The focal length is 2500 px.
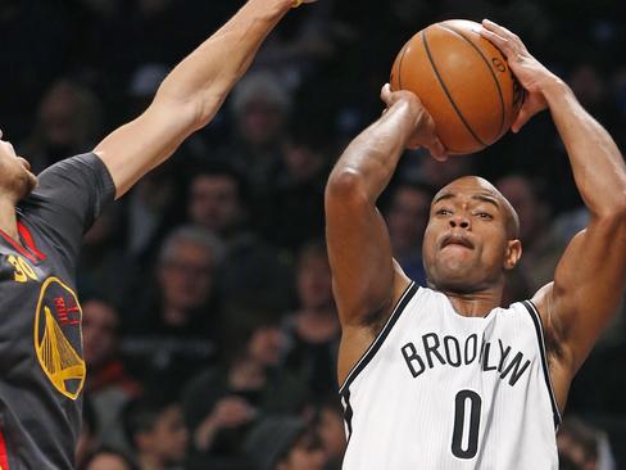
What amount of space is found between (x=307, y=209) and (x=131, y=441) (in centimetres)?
340

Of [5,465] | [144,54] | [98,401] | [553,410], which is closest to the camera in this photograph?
[5,465]

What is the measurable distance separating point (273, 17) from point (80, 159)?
38.6 inches

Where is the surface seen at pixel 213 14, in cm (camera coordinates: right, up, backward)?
(-78, 172, -1953)

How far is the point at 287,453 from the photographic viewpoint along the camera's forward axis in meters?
12.2

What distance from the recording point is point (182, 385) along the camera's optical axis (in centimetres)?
1444

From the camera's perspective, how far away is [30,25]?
20.0 m

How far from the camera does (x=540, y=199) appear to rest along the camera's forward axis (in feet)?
49.1

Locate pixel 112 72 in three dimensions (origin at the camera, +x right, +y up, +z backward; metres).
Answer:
(-1.59, 1.29, -19.75)

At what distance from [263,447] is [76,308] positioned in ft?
19.8

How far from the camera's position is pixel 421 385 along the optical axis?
24.5 feet

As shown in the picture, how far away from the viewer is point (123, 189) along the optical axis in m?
7.72

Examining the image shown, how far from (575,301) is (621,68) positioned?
11.2m

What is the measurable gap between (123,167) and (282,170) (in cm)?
953

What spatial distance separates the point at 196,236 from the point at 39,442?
9.05 metres

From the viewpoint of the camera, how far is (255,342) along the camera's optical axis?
46.2 feet

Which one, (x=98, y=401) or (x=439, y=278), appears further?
(x=98, y=401)

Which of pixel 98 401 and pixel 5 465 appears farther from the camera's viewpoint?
pixel 98 401

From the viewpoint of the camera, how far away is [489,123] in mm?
7926

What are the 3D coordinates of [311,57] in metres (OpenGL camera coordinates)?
(-0.01, 1.35, -18.97)

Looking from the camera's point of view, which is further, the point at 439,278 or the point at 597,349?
the point at 597,349

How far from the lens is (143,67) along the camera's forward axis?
19.4m

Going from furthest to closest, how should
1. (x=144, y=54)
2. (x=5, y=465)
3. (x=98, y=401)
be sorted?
(x=144, y=54) → (x=98, y=401) → (x=5, y=465)
